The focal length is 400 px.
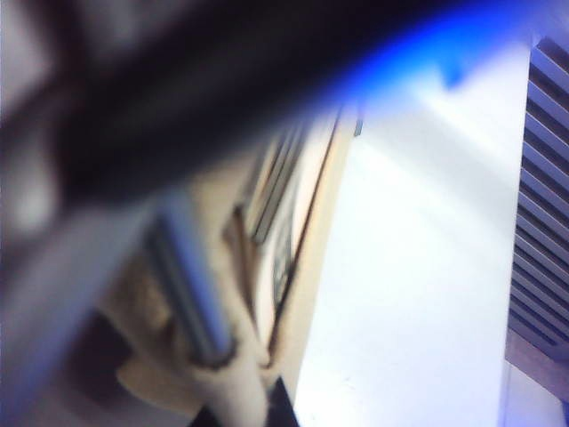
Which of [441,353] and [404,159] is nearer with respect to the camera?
[441,353]

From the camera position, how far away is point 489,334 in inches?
8.90

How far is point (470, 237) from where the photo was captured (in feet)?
0.85

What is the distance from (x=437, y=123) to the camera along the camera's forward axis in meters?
0.30

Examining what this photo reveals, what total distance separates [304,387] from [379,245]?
0.09 m

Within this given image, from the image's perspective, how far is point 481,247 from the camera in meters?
0.26

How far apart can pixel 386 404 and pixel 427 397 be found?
0.080ft

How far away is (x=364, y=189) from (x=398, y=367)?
0.324 ft

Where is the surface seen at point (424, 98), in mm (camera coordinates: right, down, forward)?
(101, -89, 310)

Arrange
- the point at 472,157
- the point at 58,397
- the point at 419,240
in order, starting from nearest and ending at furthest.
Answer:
the point at 58,397, the point at 419,240, the point at 472,157

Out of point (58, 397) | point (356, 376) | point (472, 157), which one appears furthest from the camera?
point (472, 157)

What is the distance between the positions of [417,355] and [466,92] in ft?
0.79

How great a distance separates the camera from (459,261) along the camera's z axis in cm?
24.4

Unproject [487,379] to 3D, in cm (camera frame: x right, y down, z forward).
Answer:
(10.2, 8.6, 21.1)

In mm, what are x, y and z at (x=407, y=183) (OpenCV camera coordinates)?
(73, -20, 256)

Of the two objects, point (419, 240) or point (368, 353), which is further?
point (419, 240)

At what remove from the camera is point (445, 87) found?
331 mm

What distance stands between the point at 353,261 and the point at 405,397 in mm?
67

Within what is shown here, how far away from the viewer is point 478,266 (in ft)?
0.82

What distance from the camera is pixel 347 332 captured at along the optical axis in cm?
18.7

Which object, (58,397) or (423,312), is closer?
(58,397)

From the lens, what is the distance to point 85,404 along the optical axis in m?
0.14

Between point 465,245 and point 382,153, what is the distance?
7.7 centimetres
